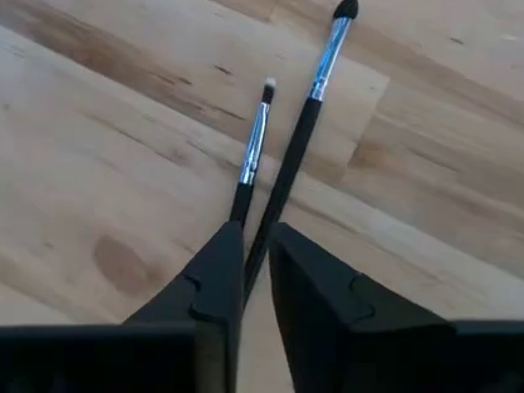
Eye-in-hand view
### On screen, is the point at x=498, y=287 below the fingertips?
yes

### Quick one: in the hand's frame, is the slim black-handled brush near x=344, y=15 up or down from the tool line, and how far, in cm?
up by 5.5

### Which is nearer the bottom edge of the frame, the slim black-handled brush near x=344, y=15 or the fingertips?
the fingertips

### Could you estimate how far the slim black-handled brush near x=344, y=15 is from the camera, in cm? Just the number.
14.5

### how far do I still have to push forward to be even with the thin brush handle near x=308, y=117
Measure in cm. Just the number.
4.8

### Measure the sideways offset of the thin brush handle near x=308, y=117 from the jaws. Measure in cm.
right by 2.0

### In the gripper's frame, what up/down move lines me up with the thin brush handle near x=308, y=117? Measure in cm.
up by 2.1

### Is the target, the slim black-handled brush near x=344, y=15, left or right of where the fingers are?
right

